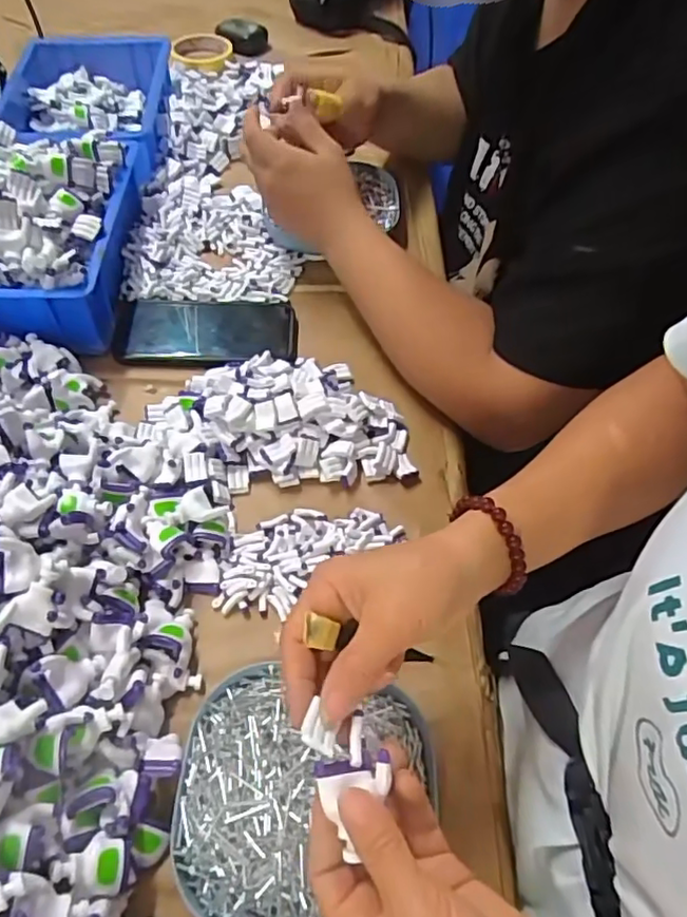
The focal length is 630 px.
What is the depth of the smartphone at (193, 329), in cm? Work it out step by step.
Edges: (114, 333), (297, 334)
True size across the line of sight ≈ 17.0 cm
Size in pixels = √((297 − 114)² + (334 − 333)²) = 183 px
Distance = focal length × true size ÷ size in pixels = 630 × 17.0 ÷ 183 = 58.5 cm
